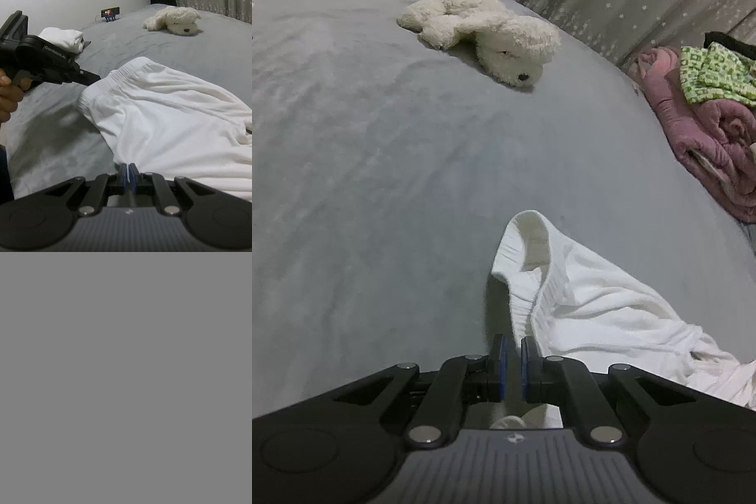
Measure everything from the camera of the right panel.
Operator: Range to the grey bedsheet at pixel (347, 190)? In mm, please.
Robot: Roughly 201 mm.
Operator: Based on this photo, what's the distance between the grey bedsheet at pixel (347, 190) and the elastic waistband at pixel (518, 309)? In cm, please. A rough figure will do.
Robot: They're about 15 cm apart.
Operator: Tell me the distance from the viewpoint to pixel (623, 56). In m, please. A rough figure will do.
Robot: Depth: 1.91 m.
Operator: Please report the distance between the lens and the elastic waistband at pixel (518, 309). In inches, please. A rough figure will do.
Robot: Maybe 7 in.
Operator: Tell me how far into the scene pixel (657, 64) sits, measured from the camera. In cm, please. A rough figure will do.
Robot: It's 144 cm away.
